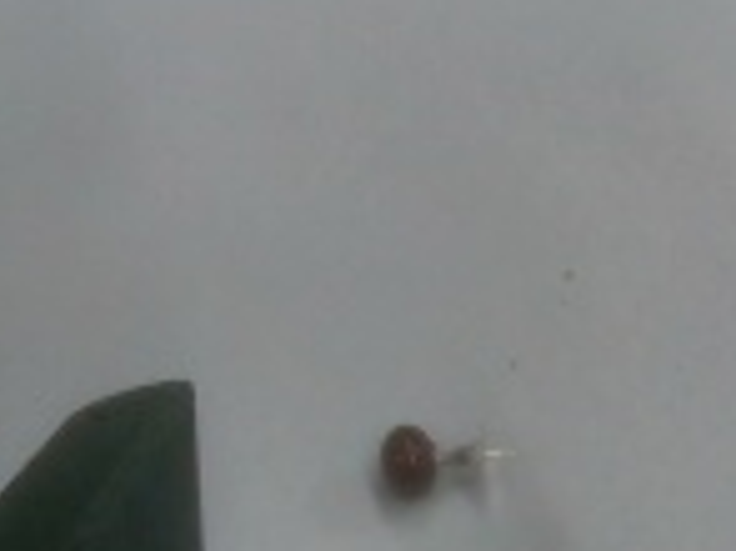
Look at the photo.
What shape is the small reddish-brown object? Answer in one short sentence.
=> It is a rounded, slightly oval shape.
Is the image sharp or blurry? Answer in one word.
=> Blurry
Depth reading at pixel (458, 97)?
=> Pixel (458, 97) is at a depth of 0.228 metres.
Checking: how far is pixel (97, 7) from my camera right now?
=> From the viewpoint of this photo, pixel (97, 7) is 0.263 metres away.
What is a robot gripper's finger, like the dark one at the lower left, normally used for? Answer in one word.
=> Grasping
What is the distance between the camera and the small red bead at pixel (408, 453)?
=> The camera's distance to the small red bead at pixel (408, 453) comes out to 0.164 metres.
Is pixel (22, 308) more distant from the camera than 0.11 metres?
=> Yes.
